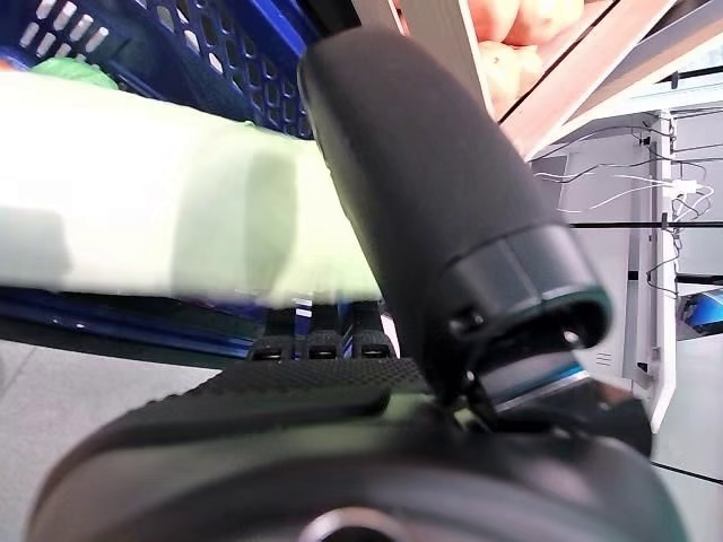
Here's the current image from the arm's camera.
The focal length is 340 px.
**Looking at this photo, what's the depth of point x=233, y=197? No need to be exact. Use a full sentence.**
Point x=233, y=197 has a depth from the camera of 138 mm.

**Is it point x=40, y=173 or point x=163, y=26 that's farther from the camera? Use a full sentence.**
In terms of distance to the camera, between point x=40, y=173 and point x=163, y=26 the larger belongs to point x=163, y=26.

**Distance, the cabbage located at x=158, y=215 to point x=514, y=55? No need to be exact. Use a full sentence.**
The 3D distance between the cabbage located at x=158, y=215 and point x=514, y=55 comes to 322 mm.

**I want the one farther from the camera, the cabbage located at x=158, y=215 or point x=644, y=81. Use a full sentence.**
Depth comparison of the cabbage located at x=158, y=215 and point x=644, y=81: the farther is point x=644, y=81.

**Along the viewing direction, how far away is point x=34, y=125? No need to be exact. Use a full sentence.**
Point x=34, y=125 is at a depth of 124 mm.

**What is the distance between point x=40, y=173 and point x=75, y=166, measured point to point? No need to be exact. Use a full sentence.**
The 3D distance between point x=40, y=173 and point x=75, y=166 comes to 12 mm.

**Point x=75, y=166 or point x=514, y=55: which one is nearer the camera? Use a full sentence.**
In the comparison between point x=75, y=166 and point x=514, y=55, the closer to the camera is point x=75, y=166.

